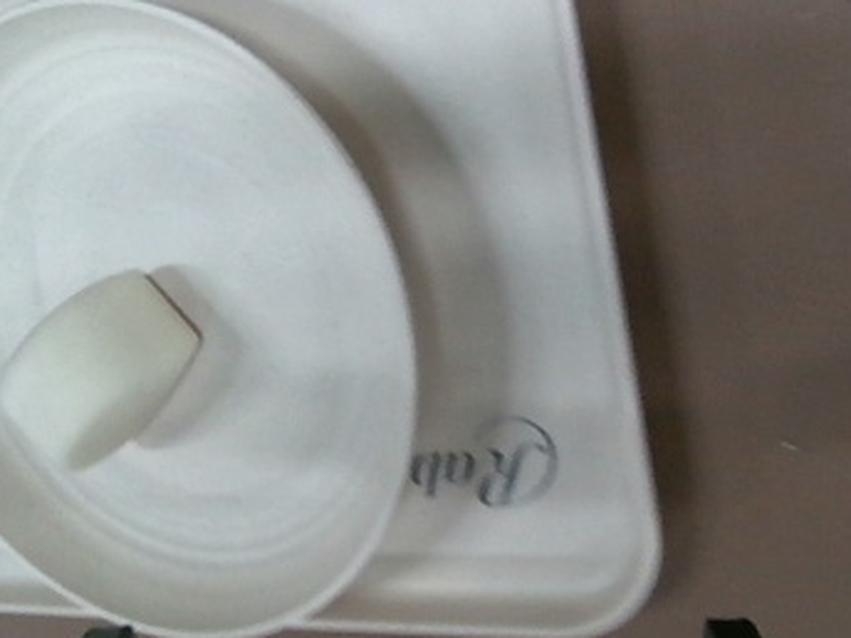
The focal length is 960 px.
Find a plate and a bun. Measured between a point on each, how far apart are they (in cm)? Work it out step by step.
Plate: pixel (283, 189), depth: about 28.1 cm
Bun: pixel (105, 369), depth: about 31.1 cm
Offset across the image: about 8.5 cm
Depth offset = 31.1 - 28.1 = 3.0 cm
Total distance = sqrt(offset across the image^2 + depth offset^2) = sqrt(8.5^2 + 3.0^2) = 9.0 cm
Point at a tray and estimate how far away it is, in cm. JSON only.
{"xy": [530, 68], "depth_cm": 24.8}
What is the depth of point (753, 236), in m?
0.24
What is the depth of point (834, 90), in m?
0.22
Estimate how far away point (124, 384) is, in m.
0.31
